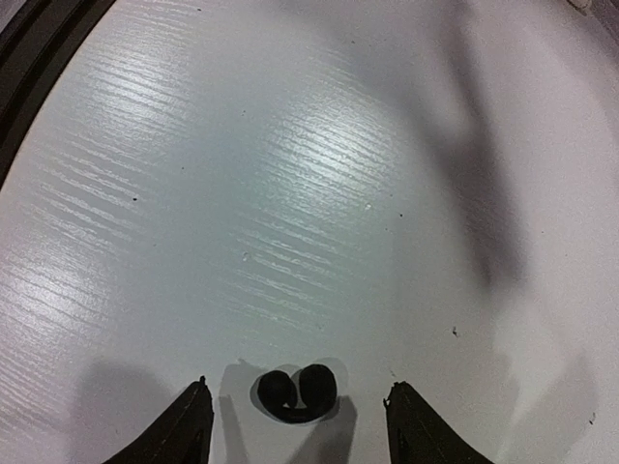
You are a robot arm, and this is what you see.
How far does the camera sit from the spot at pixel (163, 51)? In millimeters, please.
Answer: Depth: 118 mm.
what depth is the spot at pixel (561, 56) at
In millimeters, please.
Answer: It's roughly 190 mm from the lens.
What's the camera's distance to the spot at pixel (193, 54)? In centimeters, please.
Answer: Roughly 12.1 cm.
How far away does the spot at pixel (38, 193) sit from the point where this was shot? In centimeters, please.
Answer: Roughly 10.0 cm.
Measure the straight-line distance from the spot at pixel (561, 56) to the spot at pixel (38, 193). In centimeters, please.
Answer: approx 35.8 cm
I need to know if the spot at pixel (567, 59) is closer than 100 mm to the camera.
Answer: No.
